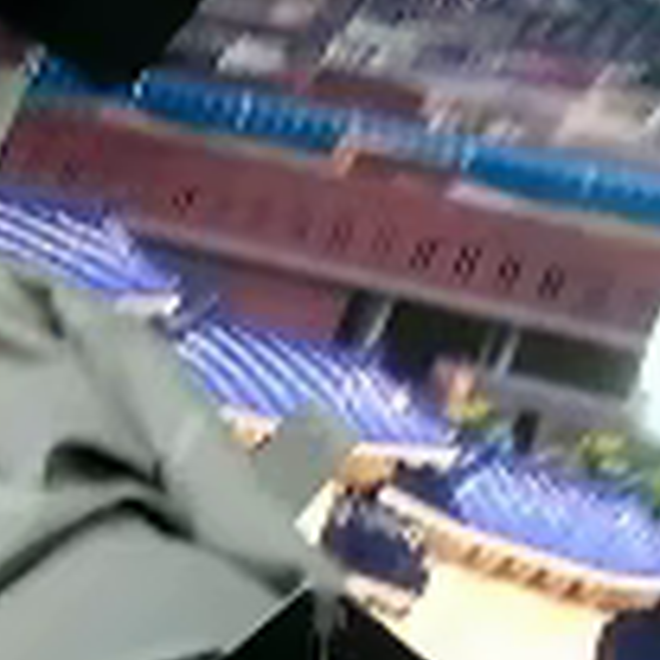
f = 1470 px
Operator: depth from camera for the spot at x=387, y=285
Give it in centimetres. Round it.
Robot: Close to 46 cm.
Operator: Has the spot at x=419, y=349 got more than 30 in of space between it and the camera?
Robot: No
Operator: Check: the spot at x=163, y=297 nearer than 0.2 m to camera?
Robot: No
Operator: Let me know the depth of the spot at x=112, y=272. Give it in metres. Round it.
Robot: It's roughly 0.48 m from the lens.
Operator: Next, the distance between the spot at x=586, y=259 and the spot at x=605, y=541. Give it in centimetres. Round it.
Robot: They're about 9 cm apart.
